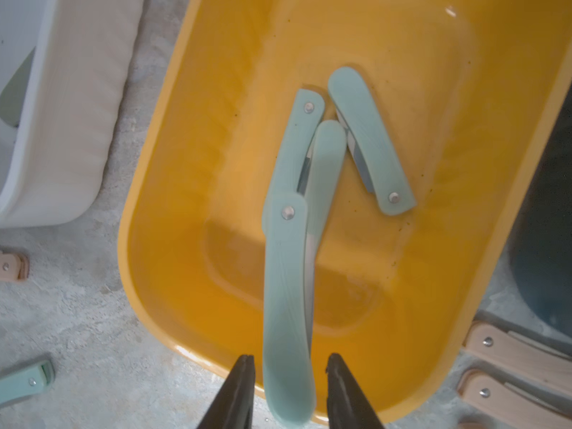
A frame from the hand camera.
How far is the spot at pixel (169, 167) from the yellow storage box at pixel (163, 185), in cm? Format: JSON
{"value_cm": 1.0}
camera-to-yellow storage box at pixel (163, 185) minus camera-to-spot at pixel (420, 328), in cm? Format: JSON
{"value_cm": 2.1}
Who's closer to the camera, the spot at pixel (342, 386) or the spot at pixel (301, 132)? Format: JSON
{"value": "spot at pixel (342, 386)"}
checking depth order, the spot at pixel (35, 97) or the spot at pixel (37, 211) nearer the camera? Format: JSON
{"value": "spot at pixel (35, 97)"}
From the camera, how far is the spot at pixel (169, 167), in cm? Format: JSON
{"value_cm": 14.0}
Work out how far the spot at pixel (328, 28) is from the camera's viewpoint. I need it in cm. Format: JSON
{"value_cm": 17.4}
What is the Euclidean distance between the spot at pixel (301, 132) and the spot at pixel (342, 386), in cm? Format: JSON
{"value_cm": 13.7}
